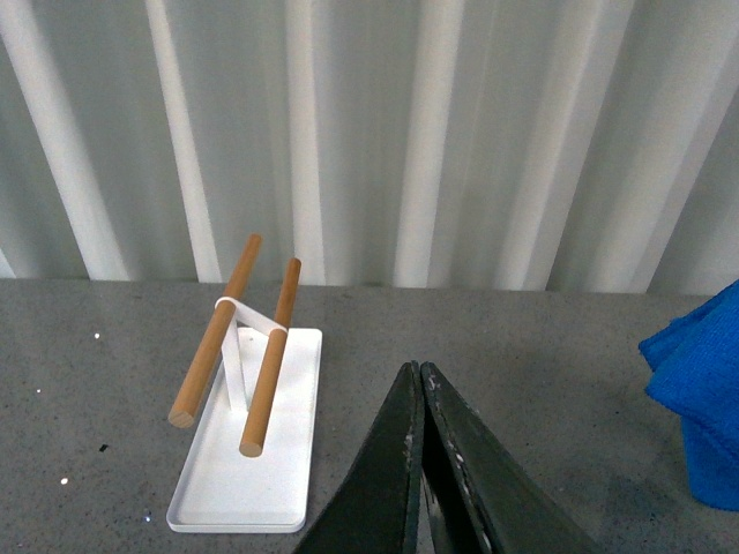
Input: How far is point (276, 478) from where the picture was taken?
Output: 40.0cm.
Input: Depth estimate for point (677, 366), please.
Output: 28.3cm.
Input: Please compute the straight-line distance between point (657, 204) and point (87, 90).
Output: 73.0cm.
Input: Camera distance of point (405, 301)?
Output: 65.8cm.
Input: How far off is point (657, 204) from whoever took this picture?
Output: 60.7cm.
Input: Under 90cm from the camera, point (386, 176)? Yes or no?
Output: Yes.
